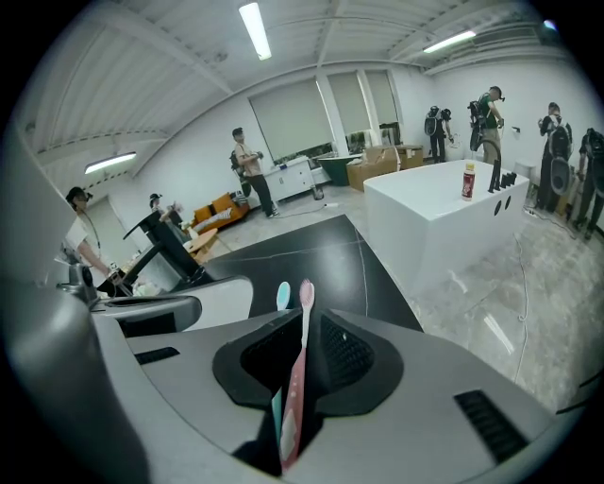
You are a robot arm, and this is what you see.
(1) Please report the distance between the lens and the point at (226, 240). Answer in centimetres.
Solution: ~249.6 centimetres
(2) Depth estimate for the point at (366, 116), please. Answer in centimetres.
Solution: ~258.7 centimetres
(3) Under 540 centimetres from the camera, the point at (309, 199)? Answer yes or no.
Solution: yes
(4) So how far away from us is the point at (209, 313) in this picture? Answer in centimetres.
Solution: ~20.3 centimetres
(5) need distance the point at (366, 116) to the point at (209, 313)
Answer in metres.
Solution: ~4.152 metres
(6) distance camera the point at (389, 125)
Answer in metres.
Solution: ~2.683 metres
